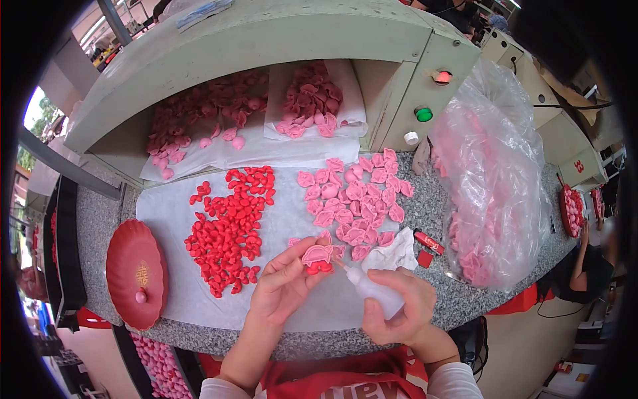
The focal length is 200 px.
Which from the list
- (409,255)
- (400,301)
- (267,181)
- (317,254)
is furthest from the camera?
(267,181)

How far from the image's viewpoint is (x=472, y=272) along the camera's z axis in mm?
326

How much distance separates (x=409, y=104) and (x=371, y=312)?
0.283m

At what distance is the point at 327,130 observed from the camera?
376 mm

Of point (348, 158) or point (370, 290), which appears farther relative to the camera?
point (348, 158)

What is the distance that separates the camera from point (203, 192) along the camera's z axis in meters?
0.364

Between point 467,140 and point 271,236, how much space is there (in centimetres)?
37.4

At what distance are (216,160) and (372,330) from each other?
37.9cm

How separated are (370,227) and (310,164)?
0.164 meters

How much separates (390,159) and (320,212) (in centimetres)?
18.2

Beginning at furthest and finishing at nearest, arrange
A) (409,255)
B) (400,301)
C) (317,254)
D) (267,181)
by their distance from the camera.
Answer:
(267,181) → (409,255) → (317,254) → (400,301)

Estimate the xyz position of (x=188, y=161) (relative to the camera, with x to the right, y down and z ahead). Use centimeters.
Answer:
(-29.5, -11.9, 36.9)

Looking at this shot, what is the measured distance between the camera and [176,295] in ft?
1.039

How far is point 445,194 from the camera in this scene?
380 mm

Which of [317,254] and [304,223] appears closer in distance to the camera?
[317,254]

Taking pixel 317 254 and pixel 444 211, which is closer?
pixel 317 254

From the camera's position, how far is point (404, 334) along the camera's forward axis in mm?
167

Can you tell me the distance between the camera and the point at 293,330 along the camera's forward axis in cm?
31.5

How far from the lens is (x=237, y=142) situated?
1.222 feet

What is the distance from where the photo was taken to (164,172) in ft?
1.171

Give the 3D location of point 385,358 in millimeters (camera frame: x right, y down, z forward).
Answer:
(147, 329, 368)

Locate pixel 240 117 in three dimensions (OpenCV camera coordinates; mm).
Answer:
(-175, -212, 380)

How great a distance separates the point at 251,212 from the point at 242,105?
0.262m
